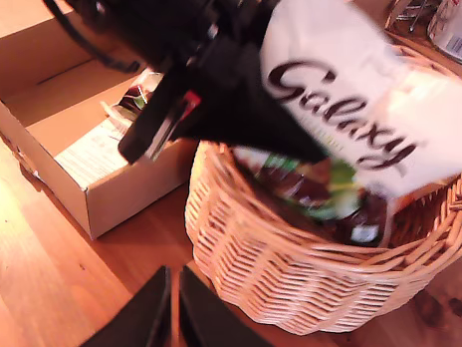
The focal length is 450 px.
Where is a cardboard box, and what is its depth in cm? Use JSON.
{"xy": [39, 88], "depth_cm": 47.2}
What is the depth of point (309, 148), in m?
0.234
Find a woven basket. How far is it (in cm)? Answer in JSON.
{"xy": [301, 282], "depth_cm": 26.3}
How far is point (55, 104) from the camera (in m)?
0.459
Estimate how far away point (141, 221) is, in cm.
38.2
